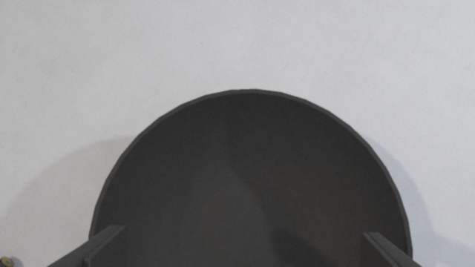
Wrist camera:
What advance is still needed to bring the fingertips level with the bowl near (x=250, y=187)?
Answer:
approximately 11 centimeters
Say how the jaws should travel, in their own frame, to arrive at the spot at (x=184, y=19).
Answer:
6 centimeters to the left; 14 centimeters up; 15 centimeters forward
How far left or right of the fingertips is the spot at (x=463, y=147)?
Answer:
18 centimeters to the right
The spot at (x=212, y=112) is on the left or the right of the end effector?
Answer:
left
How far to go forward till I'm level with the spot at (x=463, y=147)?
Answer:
approximately 13 centimeters
